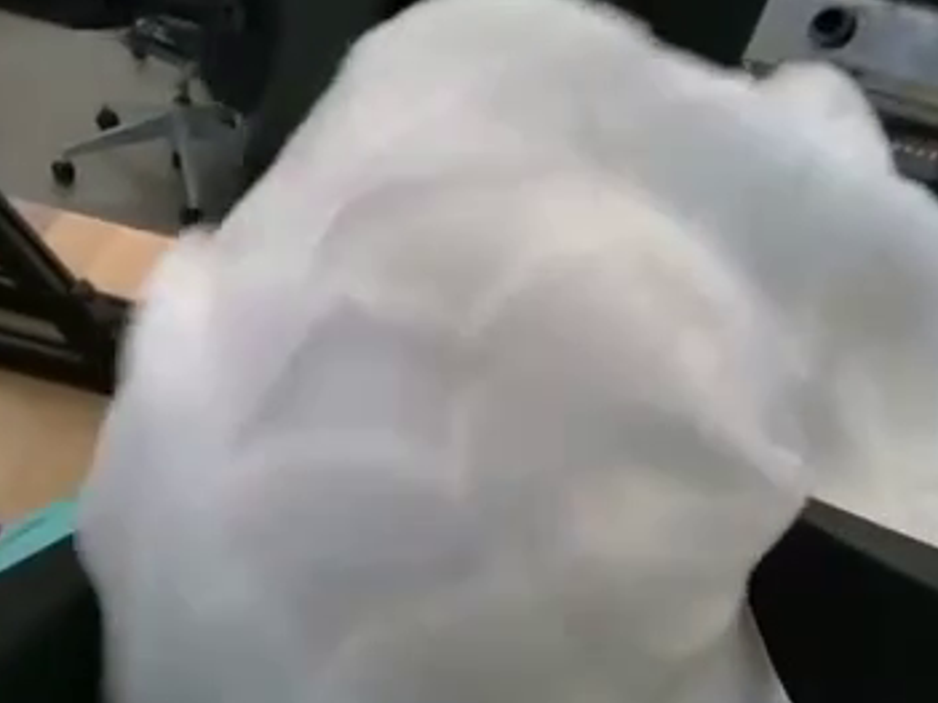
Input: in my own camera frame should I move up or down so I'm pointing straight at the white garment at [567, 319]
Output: Up
